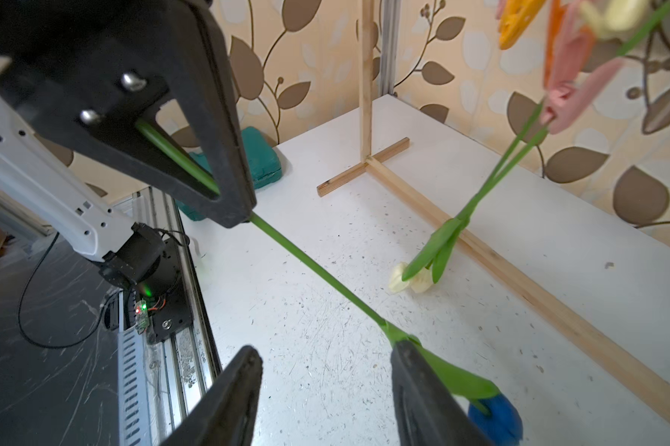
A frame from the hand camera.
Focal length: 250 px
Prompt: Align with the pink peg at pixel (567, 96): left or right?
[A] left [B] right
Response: [B]

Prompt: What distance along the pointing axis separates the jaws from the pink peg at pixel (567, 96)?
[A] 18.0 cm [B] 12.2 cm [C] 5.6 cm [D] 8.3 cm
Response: [B]

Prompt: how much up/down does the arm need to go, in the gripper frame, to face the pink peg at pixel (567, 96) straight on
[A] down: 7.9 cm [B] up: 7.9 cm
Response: [B]

